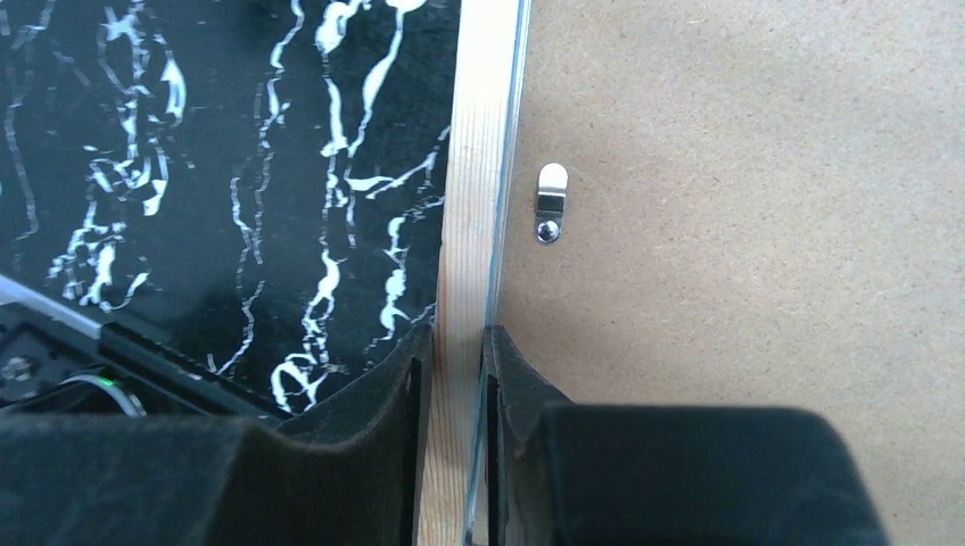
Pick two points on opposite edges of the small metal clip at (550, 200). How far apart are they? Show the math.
Physical size ≈ 2.9 cm
Opposite edges: (546, 244), (554, 162)
Size in pixels = √((554 - 546)² + (244 - 162)²) = 82 px
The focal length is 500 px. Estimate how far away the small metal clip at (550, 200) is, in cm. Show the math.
Distance from the camera = focal length · physical size / size in pixels = 500 · 2.9 / 82 = 17.7 cm
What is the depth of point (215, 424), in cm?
3.3
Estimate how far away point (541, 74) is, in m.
0.168
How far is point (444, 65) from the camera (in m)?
0.194
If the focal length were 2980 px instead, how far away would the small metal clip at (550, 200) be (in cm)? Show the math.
Distance from the camera = focal length · physical size / size in pixels = 2980 · 2.9 / 82 = 105.4 cm
